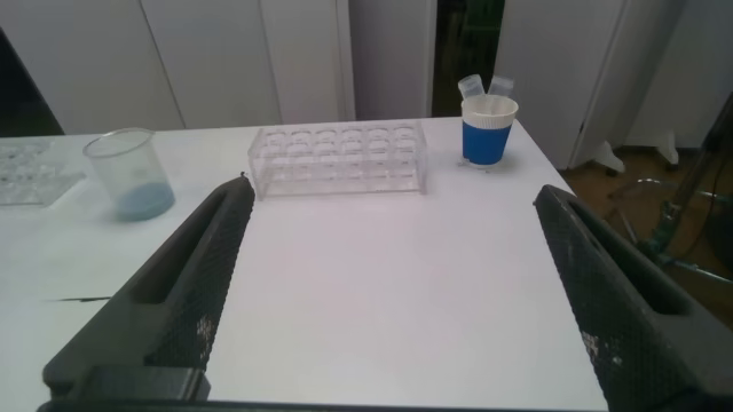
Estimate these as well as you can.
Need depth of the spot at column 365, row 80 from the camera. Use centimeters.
Roughly 134.8 cm

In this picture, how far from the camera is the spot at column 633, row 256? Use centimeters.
Roughly 9.0 cm

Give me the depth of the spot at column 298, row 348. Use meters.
Roughly 0.344 m

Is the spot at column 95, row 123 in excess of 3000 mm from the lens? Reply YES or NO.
NO

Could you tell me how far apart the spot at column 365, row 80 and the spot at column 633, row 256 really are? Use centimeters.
Roughly 134.8 cm

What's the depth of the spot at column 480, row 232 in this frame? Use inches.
Roughly 17.7 in

